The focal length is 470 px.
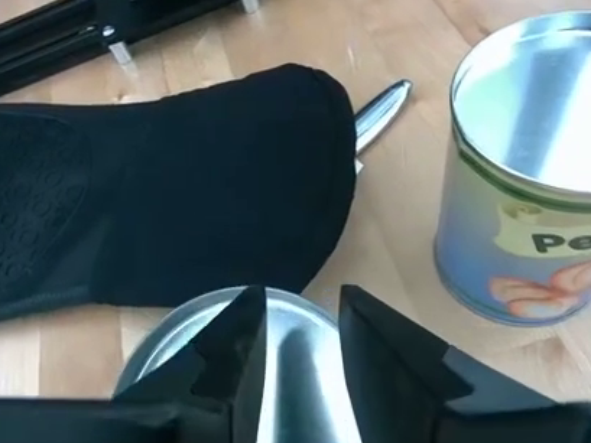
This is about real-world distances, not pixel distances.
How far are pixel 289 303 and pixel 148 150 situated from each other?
0.183 metres

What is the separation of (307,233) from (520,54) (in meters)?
0.100

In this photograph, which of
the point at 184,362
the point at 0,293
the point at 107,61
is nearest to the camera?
the point at 184,362

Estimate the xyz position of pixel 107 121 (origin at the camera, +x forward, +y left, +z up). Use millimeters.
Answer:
(300, 124, 66)

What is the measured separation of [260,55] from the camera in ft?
1.057

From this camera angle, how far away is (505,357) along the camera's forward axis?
7.65 inches

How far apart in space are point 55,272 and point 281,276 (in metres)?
0.131

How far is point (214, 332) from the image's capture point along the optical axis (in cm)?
7.8

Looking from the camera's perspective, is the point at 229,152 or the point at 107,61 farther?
the point at 107,61

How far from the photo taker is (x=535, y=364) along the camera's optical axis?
0.627 ft

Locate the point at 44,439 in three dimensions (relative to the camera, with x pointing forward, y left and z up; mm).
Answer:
(34, 19, -17)

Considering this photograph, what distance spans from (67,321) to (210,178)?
0.110 meters

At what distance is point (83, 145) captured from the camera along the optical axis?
0.956 feet

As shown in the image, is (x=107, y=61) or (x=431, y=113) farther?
(x=107, y=61)

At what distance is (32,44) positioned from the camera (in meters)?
0.370

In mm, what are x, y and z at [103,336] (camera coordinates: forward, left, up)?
(234, 100, -60)

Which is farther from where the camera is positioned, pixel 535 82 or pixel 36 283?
pixel 36 283

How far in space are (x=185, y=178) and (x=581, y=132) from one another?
0.578 ft

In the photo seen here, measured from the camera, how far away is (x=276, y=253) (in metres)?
0.200

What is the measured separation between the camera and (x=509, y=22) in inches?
11.44

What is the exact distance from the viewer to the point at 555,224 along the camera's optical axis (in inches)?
5.27

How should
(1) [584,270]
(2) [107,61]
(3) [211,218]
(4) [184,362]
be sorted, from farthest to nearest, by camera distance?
(2) [107,61]
(3) [211,218]
(1) [584,270]
(4) [184,362]

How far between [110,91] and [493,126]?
0.938ft
